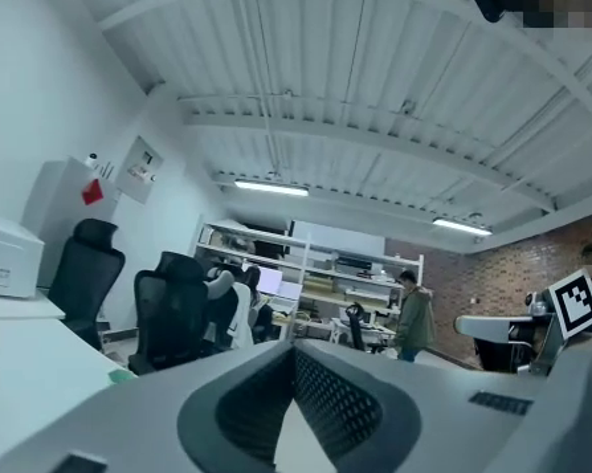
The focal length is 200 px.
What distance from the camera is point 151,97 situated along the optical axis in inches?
102.01

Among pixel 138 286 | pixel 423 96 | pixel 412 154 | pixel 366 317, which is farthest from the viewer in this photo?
pixel 366 317

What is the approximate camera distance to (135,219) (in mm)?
2912

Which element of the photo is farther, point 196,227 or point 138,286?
point 196,227

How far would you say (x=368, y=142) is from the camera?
3218 mm

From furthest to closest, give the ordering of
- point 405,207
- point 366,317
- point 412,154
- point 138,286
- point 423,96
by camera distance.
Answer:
point 405,207 → point 366,317 → point 412,154 → point 423,96 → point 138,286

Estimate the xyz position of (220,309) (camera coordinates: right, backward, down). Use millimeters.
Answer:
(-879, -2163, 850)

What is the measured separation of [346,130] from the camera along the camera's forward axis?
327.2 centimetres

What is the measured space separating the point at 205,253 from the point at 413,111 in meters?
6.319

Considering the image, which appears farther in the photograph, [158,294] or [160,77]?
[160,77]

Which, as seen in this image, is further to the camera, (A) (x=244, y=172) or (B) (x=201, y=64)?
(A) (x=244, y=172)

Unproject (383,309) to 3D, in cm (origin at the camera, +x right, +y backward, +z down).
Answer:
(230.7, -484.1, 192.8)

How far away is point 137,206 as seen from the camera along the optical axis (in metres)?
2.898

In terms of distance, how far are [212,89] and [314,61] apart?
6.189 feet

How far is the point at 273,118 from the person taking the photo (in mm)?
3412

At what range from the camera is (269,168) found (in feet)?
17.514

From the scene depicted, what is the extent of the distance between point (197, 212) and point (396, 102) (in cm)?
538.3

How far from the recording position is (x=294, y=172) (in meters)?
5.309

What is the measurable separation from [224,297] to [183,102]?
386.9cm

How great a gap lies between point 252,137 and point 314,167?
5.517ft

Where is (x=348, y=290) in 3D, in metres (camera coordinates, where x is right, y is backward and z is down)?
(1.388, -5.023, 1.426)

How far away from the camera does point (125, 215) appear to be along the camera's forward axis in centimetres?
264.5

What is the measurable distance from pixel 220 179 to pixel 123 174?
375.5 centimetres
